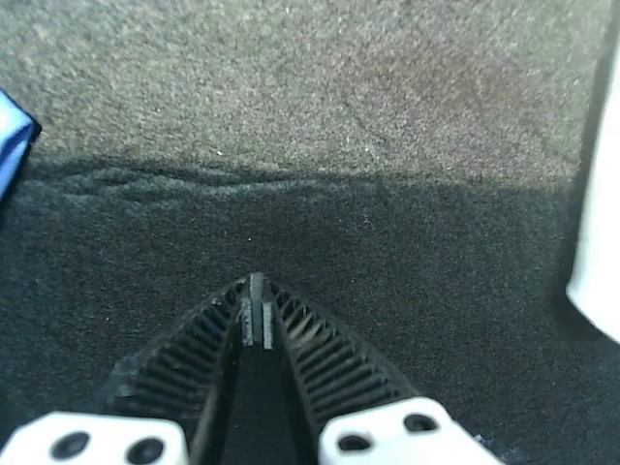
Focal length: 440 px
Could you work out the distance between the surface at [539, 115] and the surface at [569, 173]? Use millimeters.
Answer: 25 millimeters
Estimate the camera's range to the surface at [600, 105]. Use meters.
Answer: 0.146 meters
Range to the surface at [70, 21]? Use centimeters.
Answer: 13.8 centimeters
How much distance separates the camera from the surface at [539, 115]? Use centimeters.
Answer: 14.7 centimeters
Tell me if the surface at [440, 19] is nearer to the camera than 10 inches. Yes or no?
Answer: yes
